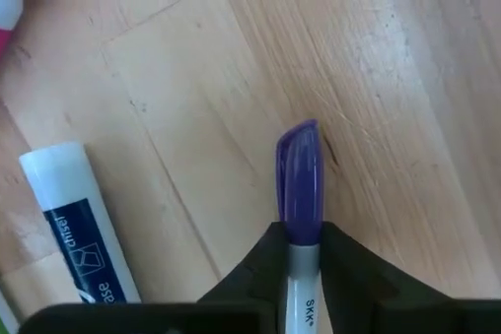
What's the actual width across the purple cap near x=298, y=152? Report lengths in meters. That'd be about 0.014 meters.
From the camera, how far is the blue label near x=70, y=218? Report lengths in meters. 0.097 meters.
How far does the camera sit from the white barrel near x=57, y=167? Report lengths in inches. It's about 3.7 inches away.
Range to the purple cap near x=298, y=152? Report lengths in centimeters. The depth is 9.7 centimeters.
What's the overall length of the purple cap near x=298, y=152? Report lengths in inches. I'd put the purple cap near x=298, y=152 at 1.5 inches.
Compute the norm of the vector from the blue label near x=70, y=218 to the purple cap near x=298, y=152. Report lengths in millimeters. The distance is about 72 millimeters.
